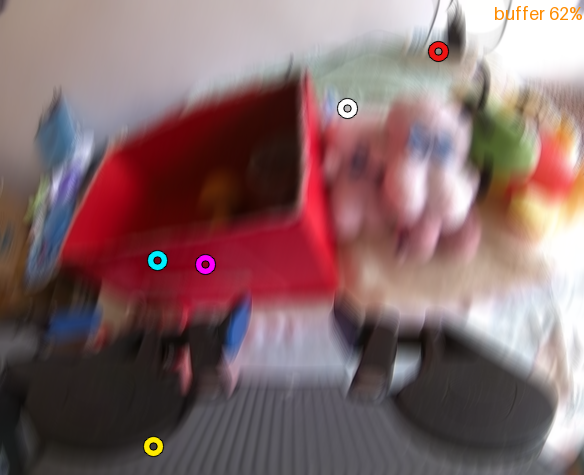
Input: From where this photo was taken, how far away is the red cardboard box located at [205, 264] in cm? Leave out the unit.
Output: 20.0
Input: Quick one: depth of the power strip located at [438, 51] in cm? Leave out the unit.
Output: 38.9
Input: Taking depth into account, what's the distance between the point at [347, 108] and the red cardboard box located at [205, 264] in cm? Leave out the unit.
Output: 34.6
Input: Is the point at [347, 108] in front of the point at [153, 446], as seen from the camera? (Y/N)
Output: N
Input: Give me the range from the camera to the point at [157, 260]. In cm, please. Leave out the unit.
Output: 19.6
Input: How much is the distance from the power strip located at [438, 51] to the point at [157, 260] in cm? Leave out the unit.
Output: 58.5
